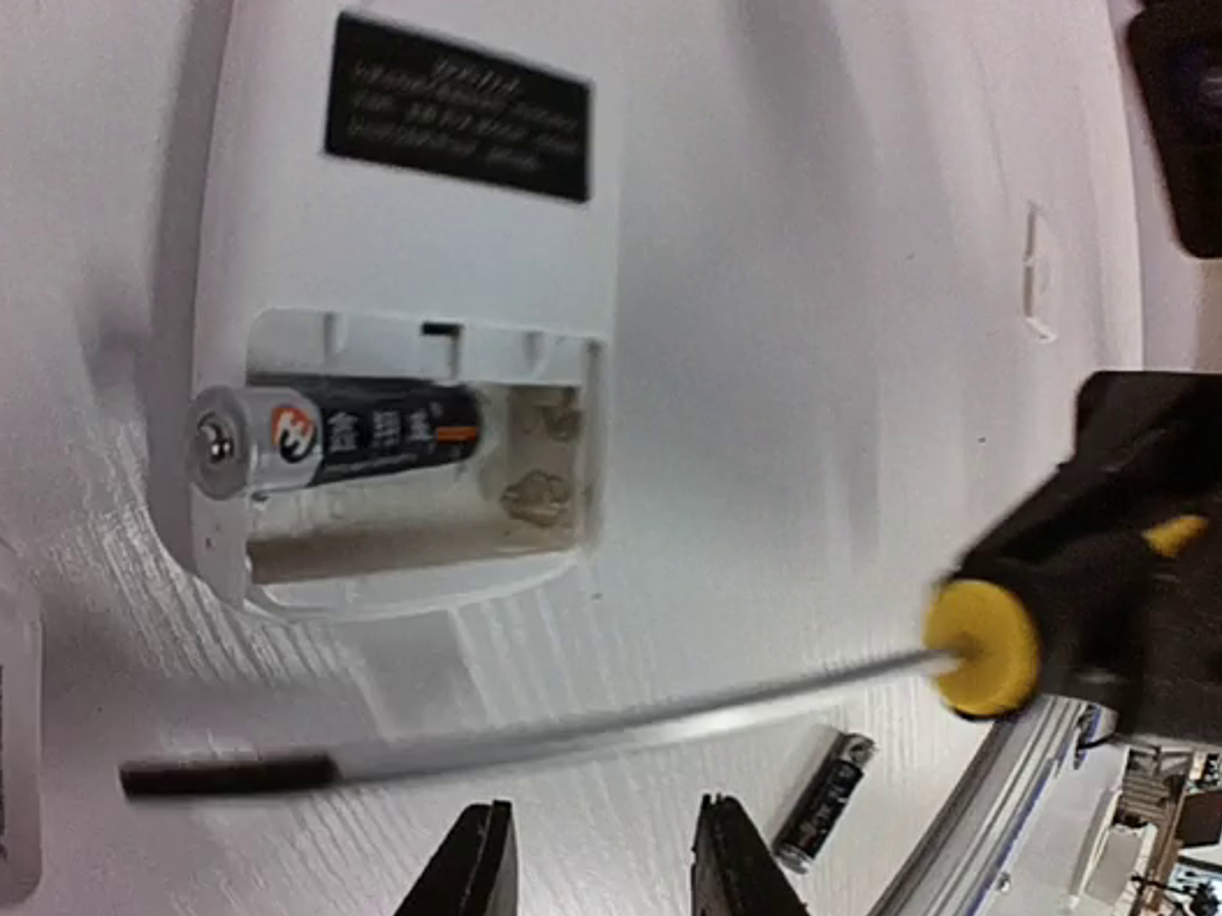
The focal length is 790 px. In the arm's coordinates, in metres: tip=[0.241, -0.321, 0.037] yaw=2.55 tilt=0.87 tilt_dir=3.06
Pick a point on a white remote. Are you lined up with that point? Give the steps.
White remote: at (418, 237)
Going straight down, the gripper lands at: (457, 762)
Error right in the image ≈ -0.017 m
Error up in the image ≈ 0.074 m
Image right, in the arm's axes = (cos(yaw), sin(yaw)) = (cos(2.55), sin(2.55)) = (-0.830, 0.558)
Image up, in the arm's axes = (-sin(yaw), cos(yaw)) = (-0.558, -0.830)
Move = error right × image right + error up × image up = -0.017 × (-0.830, 0.558) + 0.074 × (-0.558, -0.830) = (-0.027, -0.071) m
Target = tip + move = (0.241, -0.321) + (-0.027, -0.071) = (0.214, -0.392) m
Distance to move = √((-0.027)² + (-0.071)²) = 0.076 m
Lined up (within 0.02 m)? 0.076 ≥ 0.02, so no
